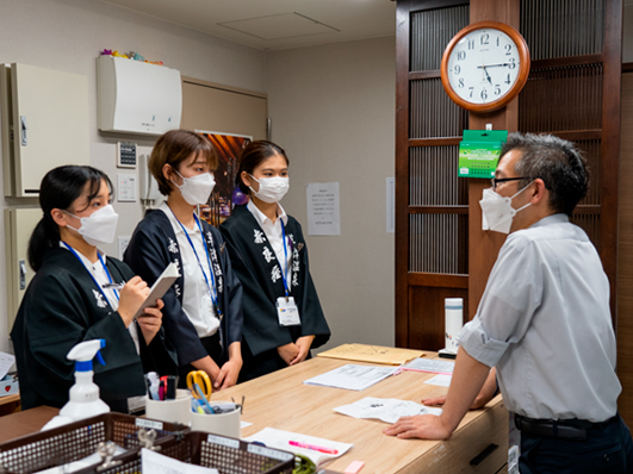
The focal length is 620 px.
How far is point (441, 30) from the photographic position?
282 cm

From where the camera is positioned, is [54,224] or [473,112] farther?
[473,112]

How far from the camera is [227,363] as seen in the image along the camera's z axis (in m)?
2.29

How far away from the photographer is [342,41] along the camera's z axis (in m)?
4.45

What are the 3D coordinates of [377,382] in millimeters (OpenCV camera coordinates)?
(200, 481, 2030)

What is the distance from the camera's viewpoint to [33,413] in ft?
5.25

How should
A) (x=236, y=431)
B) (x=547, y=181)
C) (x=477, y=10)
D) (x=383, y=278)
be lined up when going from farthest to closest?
(x=383, y=278), (x=477, y=10), (x=547, y=181), (x=236, y=431)

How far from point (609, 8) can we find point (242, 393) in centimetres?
215

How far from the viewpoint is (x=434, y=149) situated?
112 inches

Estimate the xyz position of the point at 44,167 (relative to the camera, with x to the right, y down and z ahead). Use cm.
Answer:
(-136, -35, 307)

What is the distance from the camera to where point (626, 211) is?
3.22 metres

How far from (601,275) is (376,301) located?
2.86m

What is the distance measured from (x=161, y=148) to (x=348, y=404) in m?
1.23

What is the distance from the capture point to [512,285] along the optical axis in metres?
1.50

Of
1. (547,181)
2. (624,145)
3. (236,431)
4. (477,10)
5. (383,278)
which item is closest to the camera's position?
(236,431)

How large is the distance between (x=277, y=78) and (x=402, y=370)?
3154 millimetres

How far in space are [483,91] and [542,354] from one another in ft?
4.59

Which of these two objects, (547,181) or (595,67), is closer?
(547,181)

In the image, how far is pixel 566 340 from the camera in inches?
58.5

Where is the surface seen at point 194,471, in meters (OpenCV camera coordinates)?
(-0.18, 0.35, 0.93)

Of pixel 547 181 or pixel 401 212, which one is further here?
pixel 401 212

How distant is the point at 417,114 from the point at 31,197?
1.96 metres

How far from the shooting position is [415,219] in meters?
2.89
